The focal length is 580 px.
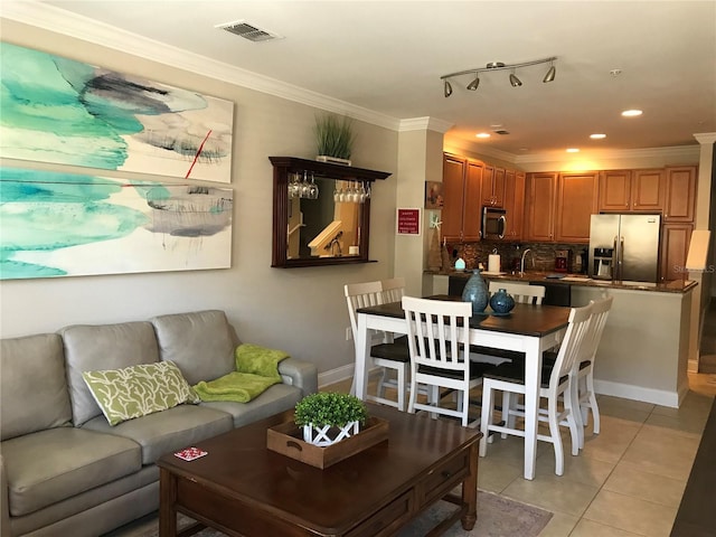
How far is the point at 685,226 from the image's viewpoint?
266 inches

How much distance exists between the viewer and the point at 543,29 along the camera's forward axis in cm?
309

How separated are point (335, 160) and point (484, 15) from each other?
212 centimetres

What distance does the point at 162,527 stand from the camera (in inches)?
91.5

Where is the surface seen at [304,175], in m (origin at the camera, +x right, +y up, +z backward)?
(-0.42, 0.74, -4.59)

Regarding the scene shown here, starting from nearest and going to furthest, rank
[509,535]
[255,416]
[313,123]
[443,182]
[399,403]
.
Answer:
[509,535] < [255,416] < [399,403] < [313,123] < [443,182]

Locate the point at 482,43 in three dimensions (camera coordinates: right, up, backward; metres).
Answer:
(0.72, 1.29, -3.31)

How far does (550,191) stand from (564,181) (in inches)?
8.7

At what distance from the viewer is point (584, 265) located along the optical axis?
7.96 metres

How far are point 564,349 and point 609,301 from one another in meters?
0.65

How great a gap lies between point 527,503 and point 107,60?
11.0 ft

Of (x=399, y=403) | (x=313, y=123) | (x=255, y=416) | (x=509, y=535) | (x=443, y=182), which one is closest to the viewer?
(x=509, y=535)

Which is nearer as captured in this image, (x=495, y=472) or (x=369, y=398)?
(x=495, y=472)

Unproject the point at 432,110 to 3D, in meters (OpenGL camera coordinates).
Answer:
(0.67, 1.42, -5.18)

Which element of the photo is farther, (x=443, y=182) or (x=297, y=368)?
(x=443, y=182)

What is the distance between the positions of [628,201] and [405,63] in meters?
4.64

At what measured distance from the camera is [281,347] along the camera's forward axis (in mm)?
4664

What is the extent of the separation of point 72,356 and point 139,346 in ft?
1.22

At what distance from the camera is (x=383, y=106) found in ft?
16.7

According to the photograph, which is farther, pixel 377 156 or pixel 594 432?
pixel 377 156

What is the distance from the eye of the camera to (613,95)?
14.6ft

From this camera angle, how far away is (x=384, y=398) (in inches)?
173

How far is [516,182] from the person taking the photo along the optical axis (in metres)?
7.78
